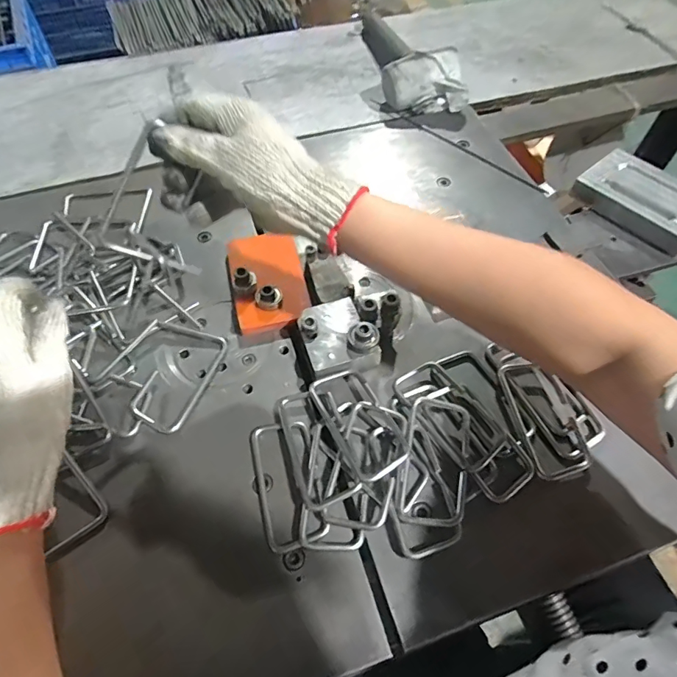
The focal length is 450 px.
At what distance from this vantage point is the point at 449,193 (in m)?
0.58

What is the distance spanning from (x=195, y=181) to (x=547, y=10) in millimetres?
994

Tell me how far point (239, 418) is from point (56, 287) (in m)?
0.24

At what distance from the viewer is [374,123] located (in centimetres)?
66.4

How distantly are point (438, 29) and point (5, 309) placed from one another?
2.865ft

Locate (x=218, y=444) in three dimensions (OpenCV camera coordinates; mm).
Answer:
(-106, 94, 401)

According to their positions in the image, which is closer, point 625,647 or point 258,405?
point 625,647

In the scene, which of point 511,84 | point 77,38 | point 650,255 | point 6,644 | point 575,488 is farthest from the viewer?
point 77,38

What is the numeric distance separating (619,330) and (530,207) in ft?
0.97

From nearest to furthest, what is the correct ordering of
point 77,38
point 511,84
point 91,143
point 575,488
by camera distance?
point 575,488 → point 91,143 → point 511,84 → point 77,38

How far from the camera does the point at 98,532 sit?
356mm

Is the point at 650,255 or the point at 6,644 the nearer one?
the point at 6,644

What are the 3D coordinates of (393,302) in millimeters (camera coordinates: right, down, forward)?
(52, -34, 428)

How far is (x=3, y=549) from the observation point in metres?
0.27

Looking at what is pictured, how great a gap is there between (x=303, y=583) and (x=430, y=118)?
63.1cm

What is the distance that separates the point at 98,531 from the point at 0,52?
151.9 cm

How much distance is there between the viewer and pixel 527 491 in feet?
1.28

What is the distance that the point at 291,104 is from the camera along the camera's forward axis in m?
0.69

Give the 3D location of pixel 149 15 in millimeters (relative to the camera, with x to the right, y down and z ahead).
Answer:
(-620, -1062, 1481)

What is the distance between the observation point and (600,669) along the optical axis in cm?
27.2

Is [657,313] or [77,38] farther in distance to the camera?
[77,38]

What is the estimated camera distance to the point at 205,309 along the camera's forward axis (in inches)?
18.71

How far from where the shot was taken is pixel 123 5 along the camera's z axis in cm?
150.5
